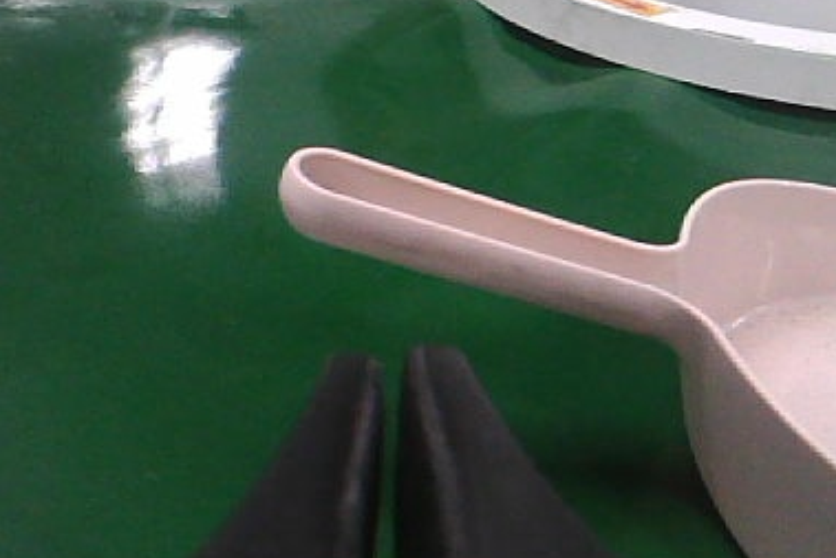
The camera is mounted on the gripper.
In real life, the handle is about 0.115 meters long.
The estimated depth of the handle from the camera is 0.300 meters.
